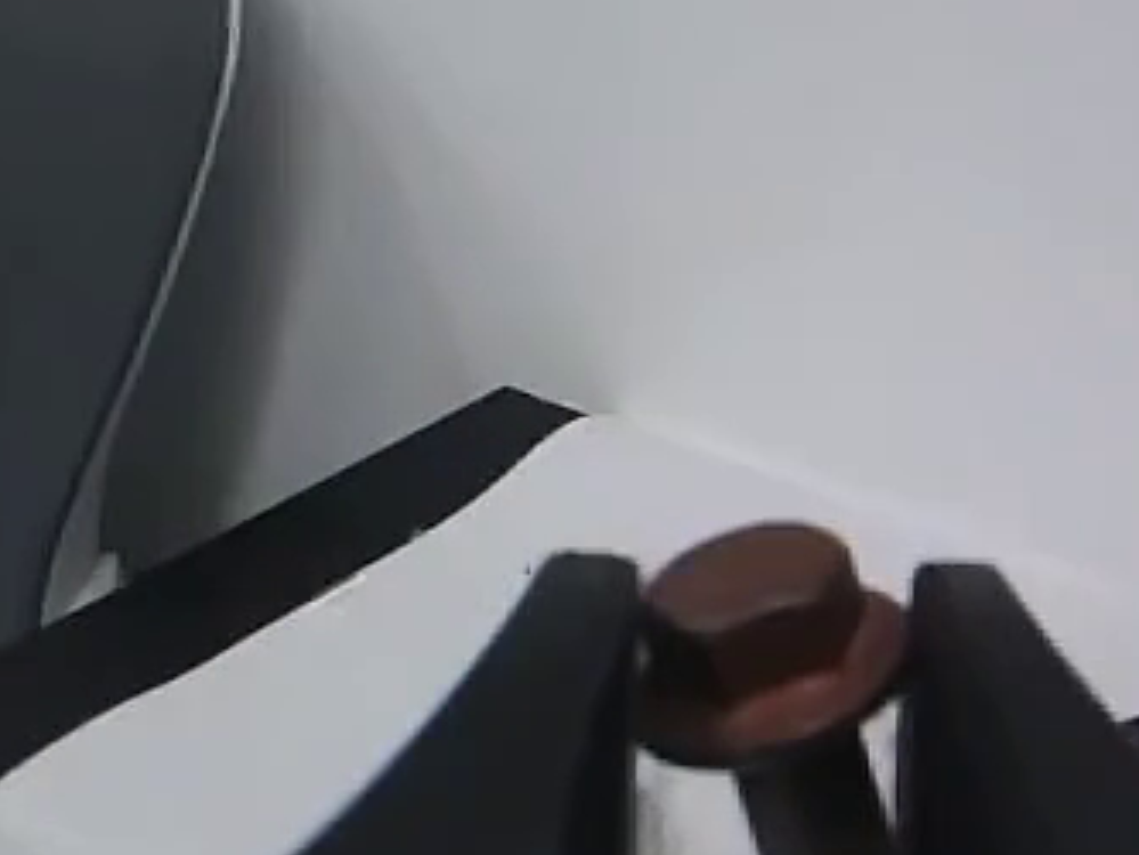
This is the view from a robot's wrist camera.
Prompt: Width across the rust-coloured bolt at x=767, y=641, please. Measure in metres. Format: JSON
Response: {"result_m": 0.017}

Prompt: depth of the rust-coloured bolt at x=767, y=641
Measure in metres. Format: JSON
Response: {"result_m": 0.107}

